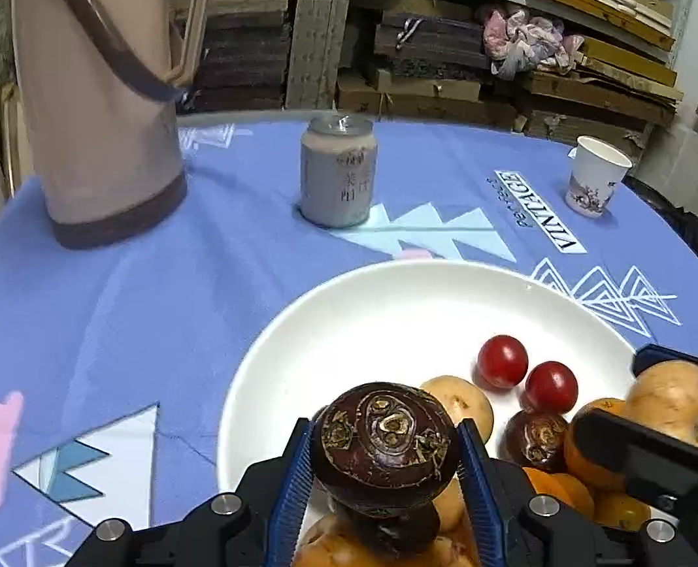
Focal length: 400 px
Question: Give me the depth of the blue tablecloth at (136,300).
Answer: The blue tablecloth at (136,300) sits about 0.275 meters away.

Question: Which lies at the greater depth: the paper cup at (597,176) or point (573,516)?
Answer: The paper cup at (597,176) sits farther back.

Question: Need to know the nearer one: point (60,354) or the drink can at (338,180).
Answer: That's point (60,354).

